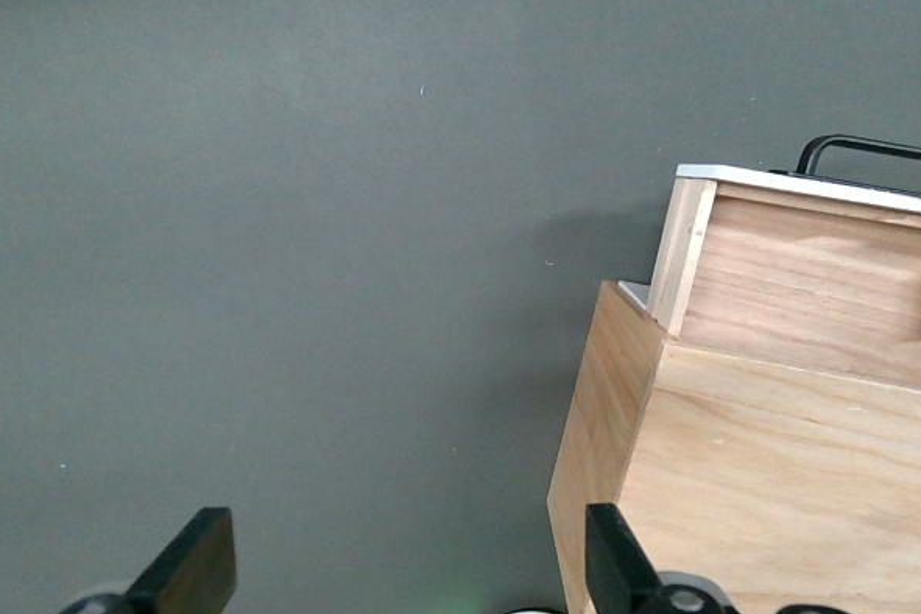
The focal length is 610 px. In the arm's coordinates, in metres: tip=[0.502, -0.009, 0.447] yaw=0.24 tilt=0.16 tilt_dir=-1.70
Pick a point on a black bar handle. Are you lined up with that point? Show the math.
Black bar handle: at (848, 142)
Spot straight below the gripper: (466, 270)
Error right in the image ≈ 0.270 m
Error up in the image ≈ 0.113 m
Image right, in the arm's axes = (cos(yaw), sin(yaw)) = (cos(0.24), sin(0.24)) = (0.971, 0.238)
Image up, in the arm's axes = (-sin(yaw), cos(yaw)) = (-0.238, 0.971)
Move = error right · image right + error up · image up = 0.270 · (0.971, 0.238) + 0.113 · (-0.238, 0.971) = (0.235, 0.174) m
New position = tip + move = (0.502, -0.009) + (0.235, 0.174) = (0.737, 0.165) m
Distance to move = √(0.235² + 0.174²) = 0.292 m
Lined up (within 0.02 m)? 0.292 ≥ 0.02, so no
